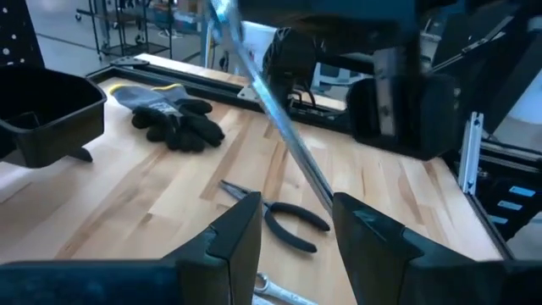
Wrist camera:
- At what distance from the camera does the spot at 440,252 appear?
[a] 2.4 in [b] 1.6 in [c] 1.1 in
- a
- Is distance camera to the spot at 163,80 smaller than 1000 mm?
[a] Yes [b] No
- a
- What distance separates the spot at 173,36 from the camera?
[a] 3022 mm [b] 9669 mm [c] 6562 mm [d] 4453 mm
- a
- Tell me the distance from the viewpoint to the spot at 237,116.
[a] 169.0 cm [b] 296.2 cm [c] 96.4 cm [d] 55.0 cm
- d
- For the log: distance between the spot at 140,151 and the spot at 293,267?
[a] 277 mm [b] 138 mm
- a
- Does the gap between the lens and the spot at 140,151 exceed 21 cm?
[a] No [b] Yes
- b
